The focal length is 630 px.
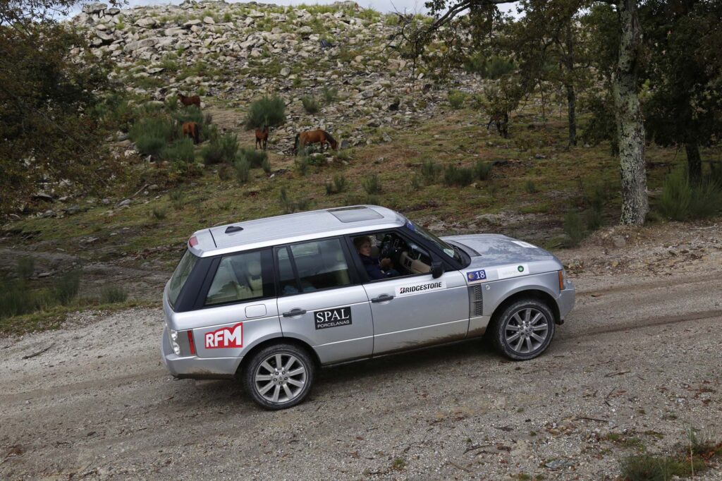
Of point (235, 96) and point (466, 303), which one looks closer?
point (466, 303)

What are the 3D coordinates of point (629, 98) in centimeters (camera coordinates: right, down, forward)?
(495, -261, 1160)

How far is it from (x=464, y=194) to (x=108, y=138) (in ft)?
52.5

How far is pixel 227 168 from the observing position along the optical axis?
22.0 metres

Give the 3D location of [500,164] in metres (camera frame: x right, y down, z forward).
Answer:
(4.34, -2.35, 19.56)

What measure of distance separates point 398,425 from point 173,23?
4400 centimetres

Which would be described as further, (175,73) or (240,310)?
(175,73)

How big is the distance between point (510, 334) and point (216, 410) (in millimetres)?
3069

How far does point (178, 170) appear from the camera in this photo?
69.2 feet

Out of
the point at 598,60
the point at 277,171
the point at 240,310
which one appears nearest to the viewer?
the point at 240,310

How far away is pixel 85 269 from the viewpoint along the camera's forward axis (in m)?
14.3

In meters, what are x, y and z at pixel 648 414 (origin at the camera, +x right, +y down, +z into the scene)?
(2.38, 1.44, 5.23)

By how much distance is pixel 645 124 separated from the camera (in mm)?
14508

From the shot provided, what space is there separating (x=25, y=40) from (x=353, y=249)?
10034 mm

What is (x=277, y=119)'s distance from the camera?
26.9 metres

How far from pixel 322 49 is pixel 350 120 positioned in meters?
13.5

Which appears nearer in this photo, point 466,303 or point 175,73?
point 466,303

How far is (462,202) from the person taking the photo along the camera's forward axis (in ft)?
54.2

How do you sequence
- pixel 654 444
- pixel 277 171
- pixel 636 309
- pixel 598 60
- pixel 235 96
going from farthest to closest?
1. pixel 235 96
2. pixel 277 171
3. pixel 598 60
4. pixel 636 309
5. pixel 654 444

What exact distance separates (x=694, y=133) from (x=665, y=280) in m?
6.32

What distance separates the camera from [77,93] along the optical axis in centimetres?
1648

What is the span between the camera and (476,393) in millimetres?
5926

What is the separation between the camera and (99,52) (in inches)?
1564
